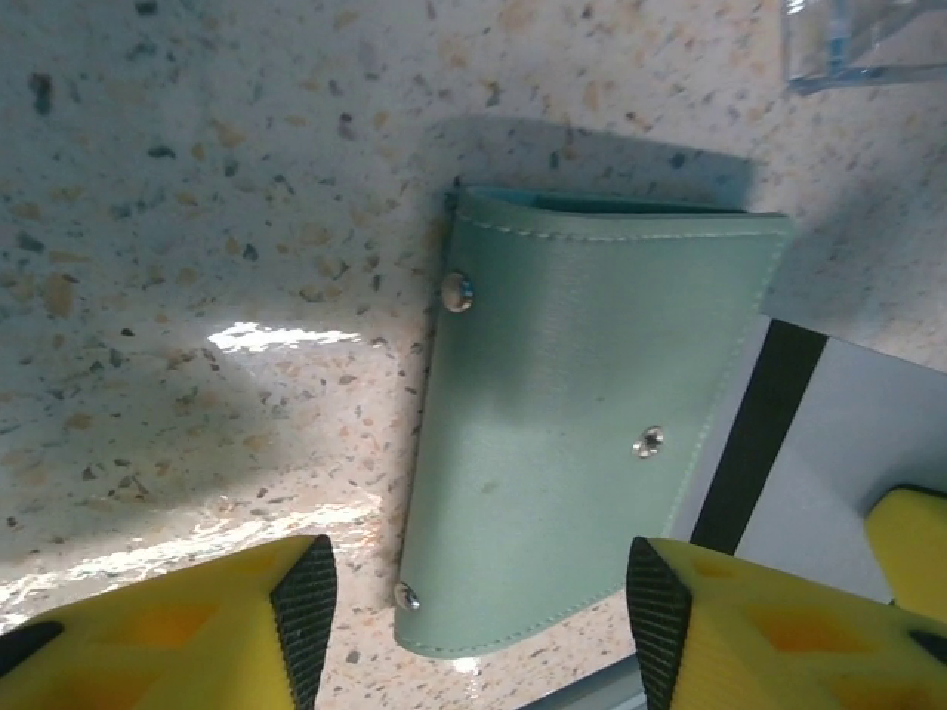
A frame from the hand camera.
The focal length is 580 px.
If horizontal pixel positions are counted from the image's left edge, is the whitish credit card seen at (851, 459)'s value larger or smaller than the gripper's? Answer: larger
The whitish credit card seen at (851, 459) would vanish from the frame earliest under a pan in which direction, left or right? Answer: left
